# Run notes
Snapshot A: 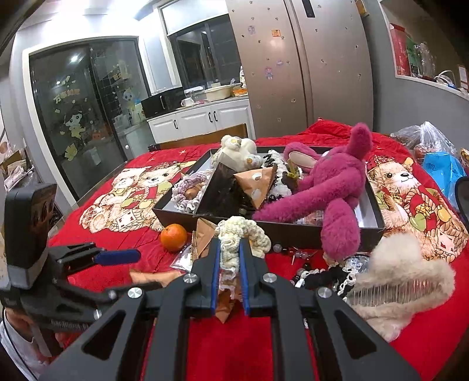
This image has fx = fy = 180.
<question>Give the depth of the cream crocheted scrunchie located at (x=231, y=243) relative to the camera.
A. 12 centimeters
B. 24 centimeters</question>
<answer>A</answer>
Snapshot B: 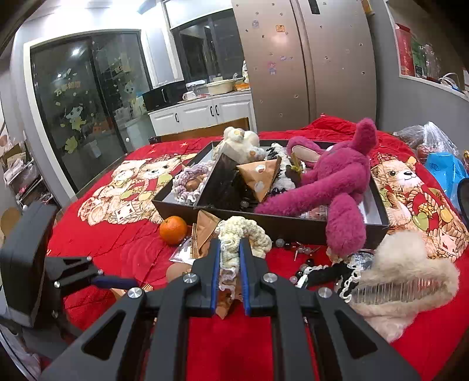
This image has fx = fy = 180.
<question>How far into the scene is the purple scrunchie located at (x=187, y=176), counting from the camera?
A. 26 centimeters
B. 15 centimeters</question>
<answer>A</answer>
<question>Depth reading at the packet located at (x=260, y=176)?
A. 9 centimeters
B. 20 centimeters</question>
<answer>B</answer>
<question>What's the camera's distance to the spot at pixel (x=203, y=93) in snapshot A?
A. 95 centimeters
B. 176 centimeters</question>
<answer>B</answer>
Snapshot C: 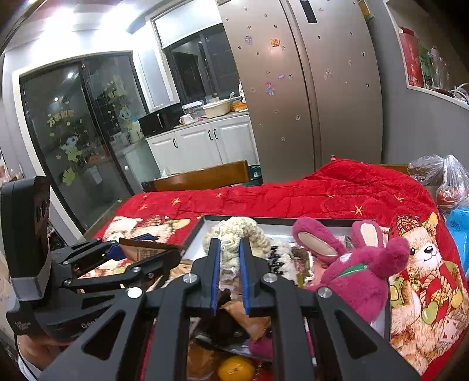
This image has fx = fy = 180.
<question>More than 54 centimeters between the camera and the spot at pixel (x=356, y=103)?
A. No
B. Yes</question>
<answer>B</answer>
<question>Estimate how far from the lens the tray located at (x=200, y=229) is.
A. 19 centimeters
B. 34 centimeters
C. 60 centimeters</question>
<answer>B</answer>
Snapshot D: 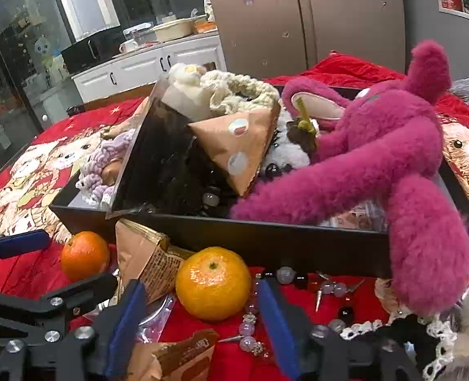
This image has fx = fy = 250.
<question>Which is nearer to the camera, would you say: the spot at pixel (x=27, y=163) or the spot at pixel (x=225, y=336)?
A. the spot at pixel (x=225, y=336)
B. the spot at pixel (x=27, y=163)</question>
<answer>A</answer>
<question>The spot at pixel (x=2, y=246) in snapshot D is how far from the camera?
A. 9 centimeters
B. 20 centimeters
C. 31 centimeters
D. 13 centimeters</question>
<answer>D</answer>
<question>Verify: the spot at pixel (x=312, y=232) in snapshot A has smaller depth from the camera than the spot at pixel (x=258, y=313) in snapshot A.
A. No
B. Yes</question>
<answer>A</answer>
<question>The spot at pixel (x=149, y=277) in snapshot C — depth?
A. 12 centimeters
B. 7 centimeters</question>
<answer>A</answer>
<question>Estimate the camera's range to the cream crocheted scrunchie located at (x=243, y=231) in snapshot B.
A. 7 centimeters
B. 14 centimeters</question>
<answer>B</answer>
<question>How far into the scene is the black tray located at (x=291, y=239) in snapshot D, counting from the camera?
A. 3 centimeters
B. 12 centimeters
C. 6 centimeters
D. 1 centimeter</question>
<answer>B</answer>
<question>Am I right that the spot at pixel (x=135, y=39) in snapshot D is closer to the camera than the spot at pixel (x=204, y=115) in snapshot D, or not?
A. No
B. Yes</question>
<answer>A</answer>
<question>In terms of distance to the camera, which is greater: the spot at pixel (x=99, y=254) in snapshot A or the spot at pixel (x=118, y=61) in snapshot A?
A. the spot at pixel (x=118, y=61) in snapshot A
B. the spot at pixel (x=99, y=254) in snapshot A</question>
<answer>A</answer>
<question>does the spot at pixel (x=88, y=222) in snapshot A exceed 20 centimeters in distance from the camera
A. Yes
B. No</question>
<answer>A</answer>
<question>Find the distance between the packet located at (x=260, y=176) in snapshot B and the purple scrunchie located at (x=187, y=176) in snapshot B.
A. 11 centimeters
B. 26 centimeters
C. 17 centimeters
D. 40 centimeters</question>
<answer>A</answer>
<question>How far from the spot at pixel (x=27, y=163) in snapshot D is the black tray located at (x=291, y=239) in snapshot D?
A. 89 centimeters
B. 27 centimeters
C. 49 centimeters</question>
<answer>C</answer>
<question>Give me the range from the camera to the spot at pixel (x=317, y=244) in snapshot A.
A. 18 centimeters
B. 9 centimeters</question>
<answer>A</answer>
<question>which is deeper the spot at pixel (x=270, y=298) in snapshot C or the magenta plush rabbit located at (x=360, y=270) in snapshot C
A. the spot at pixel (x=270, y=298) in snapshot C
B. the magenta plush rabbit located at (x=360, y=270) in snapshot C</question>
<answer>B</answer>
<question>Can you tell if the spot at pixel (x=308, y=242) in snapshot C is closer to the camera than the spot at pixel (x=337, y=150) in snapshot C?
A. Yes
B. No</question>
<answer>A</answer>
